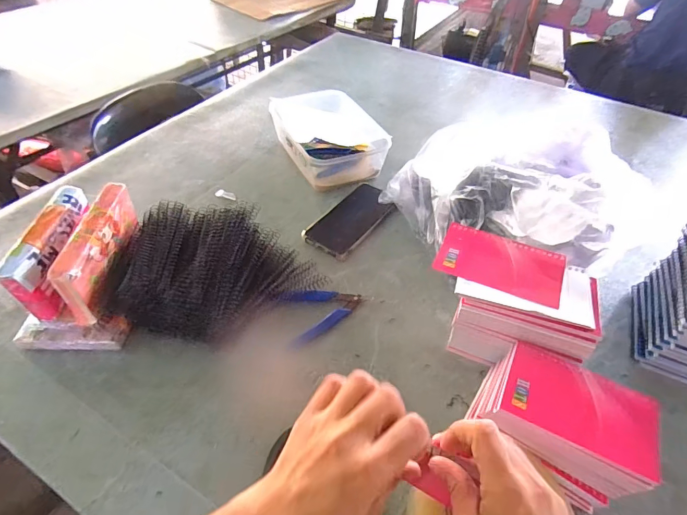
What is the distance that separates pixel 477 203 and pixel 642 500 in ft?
1.246

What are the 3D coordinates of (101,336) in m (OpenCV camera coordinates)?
(-0.285, 0.094, 0.483)

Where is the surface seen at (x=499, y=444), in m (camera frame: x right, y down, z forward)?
(0.093, 0.111, 0.241)

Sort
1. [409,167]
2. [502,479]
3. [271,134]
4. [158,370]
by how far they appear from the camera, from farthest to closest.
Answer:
[271,134] → [409,167] → [158,370] → [502,479]

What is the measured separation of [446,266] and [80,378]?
431mm

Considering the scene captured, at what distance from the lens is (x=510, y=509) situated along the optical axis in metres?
0.227

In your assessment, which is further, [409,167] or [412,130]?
[412,130]

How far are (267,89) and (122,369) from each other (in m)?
0.782

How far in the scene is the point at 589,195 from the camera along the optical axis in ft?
1.571

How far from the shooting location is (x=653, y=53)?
148.1cm

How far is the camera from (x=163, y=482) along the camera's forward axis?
1.306 feet

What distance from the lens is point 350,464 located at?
0.739 ft

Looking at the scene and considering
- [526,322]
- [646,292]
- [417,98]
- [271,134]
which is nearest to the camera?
[526,322]

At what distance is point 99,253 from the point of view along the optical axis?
474 millimetres

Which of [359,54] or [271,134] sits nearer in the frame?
[271,134]

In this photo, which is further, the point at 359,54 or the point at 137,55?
the point at 137,55

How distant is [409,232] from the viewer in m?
0.640

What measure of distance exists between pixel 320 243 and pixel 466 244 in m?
0.231

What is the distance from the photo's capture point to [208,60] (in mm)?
1515

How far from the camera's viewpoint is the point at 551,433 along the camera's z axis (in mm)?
354

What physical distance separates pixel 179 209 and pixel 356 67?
794 mm

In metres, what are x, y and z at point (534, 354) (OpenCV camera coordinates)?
(0.193, 0.098, 0.409)

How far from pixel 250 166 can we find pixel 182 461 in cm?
52.5
